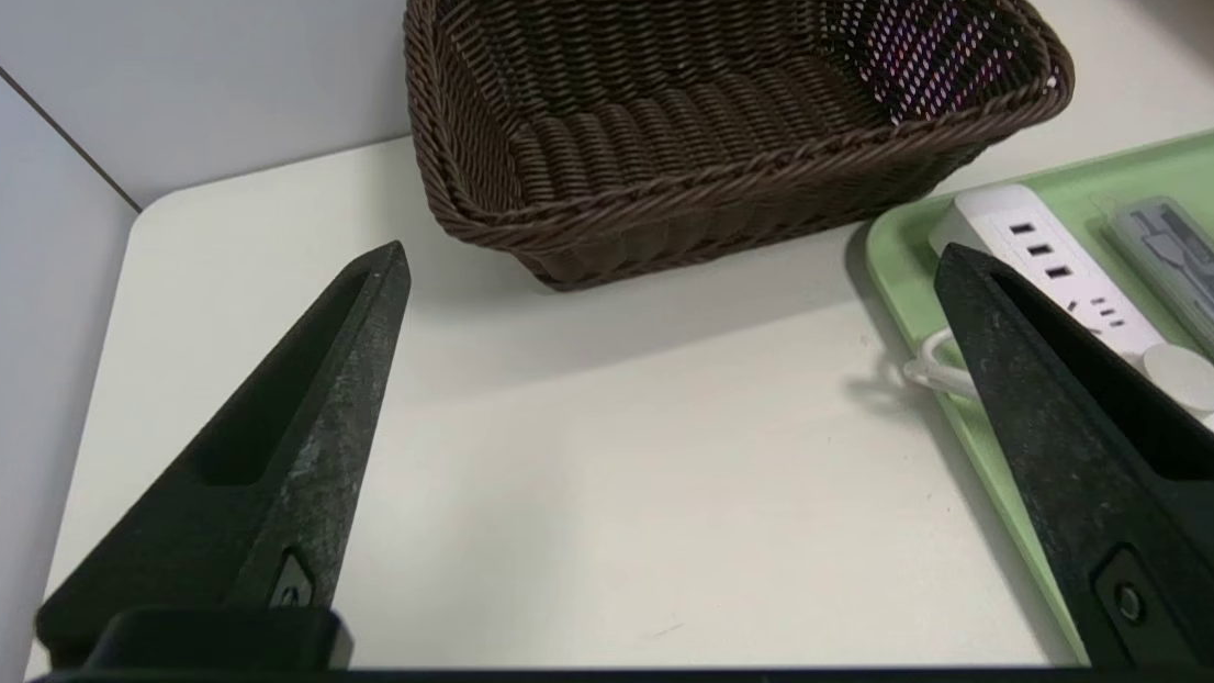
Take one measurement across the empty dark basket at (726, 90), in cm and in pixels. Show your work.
Real span ≈ 29.9 cm
Edges: (416, 154), (1031, 4)
Apparent span = √((1031 - 416)² + (154 - 4)²) = 633 px
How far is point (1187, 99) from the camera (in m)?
0.424
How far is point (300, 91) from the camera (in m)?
0.436
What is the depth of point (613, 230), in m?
0.298
